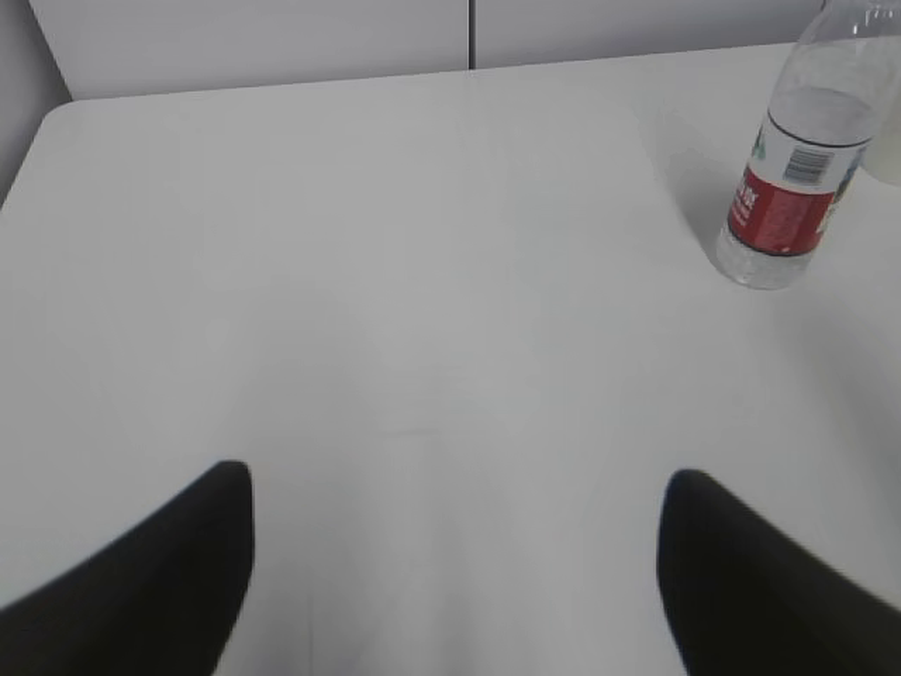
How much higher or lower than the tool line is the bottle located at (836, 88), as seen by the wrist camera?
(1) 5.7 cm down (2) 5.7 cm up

2

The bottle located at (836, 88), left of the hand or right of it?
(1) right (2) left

1

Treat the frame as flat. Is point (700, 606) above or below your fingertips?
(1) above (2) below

2

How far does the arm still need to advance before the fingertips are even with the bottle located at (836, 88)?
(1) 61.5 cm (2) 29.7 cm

2

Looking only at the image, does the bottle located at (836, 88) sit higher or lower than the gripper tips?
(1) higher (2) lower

1

